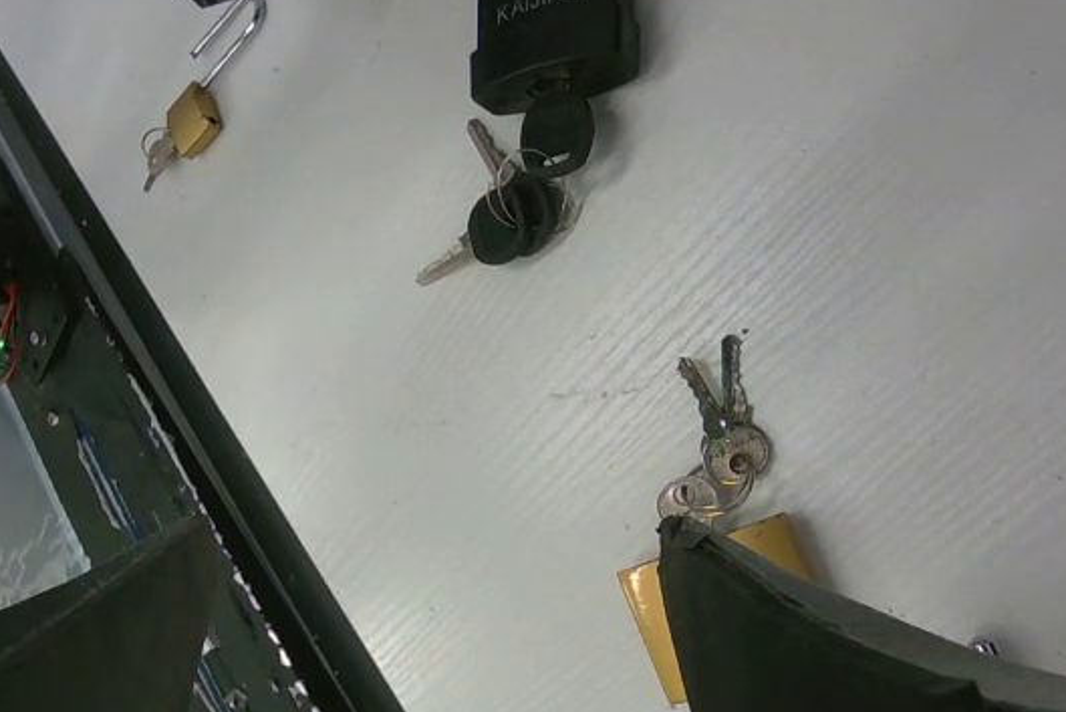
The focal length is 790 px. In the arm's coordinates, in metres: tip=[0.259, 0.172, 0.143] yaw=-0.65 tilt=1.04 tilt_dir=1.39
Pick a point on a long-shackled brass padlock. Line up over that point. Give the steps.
Long-shackled brass padlock: at (192, 128)
Spot straight below the gripper: (683, 490)
Offset right in the picture ≈ -0.254 m
Offset up in the picture ≈ 0.174 m
Picture right, in the arm's axes = (cos(yaw), sin(yaw)) = (cos(-0.65), sin(-0.65)) = (0.796, -0.605)
Picture up, in the arm's axes = (-sin(yaw), cos(yaw)) = (0.605, 0.796)
Move = offset right * picture right + offset up * picture up = -0.254 * (0.796, -0.605) + 0.174 * (0.605, 0.796) = (-0.097, 0.292) m
Target = tip + move = (0.259, 0.172) + (-0.097, 0.292) = (0.162, 0.464) m
Length of the move = sqrt((-0.097)^2 + 0.292^2) = 0.308 m
Lined up before moving (within 0.02 m)? 0.308 >= 0.02, so no
